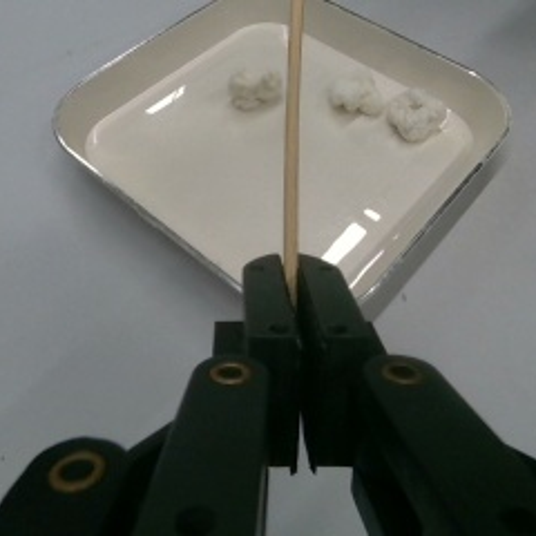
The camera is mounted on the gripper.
The lumpy white marshmallow near (416, 110) is roughly 2.2 cm across.
